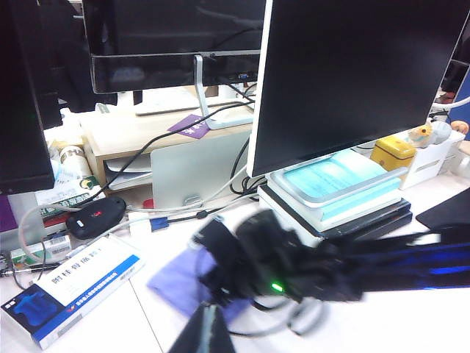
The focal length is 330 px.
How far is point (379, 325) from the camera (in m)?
0.549
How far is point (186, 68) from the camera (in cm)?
79.2
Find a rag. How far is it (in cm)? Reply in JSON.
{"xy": [176, 282], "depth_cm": 57.7}
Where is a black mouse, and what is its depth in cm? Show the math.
Location: (95, 216)
Endpoints: (89, 203), (105, 232)
Size in the image = √((105 − 89)² + (232 − 203)²) = 33 px
Physical size ≈ 6.6 cm
Distance from the camera = focal length × physical size / size in the image = 330 × 6.6 / 33 = 66.0 cm
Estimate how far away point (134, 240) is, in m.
0.664
